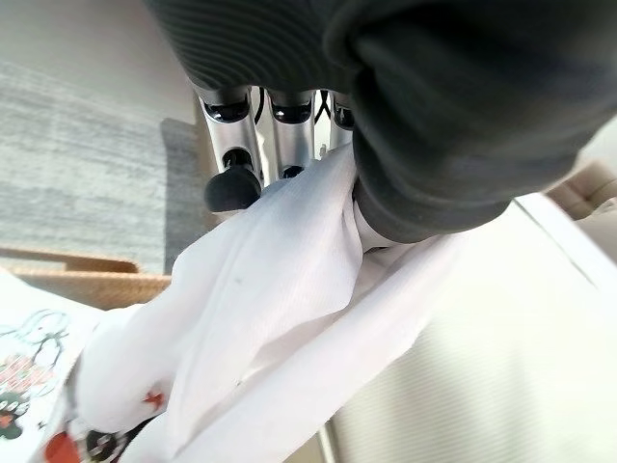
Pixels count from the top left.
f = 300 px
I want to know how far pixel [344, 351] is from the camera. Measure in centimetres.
~9.8 cm
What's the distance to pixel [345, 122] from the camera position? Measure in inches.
~4.3 in
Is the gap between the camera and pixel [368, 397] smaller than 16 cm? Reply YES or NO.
NO
